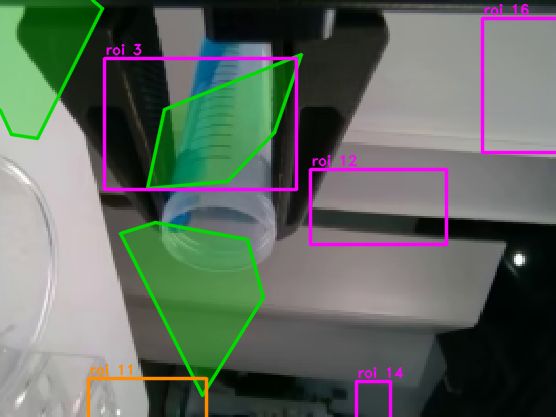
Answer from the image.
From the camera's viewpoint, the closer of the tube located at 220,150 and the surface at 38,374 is the tube located at 220,150.
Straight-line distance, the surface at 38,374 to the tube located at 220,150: 23.5cm.
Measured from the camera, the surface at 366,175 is 107.3cm away.
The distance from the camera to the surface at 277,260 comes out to 156.2cm.
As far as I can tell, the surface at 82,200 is 34.0cm from the camera.
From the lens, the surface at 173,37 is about 82.9cm away.
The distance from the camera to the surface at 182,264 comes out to 159.1cm.
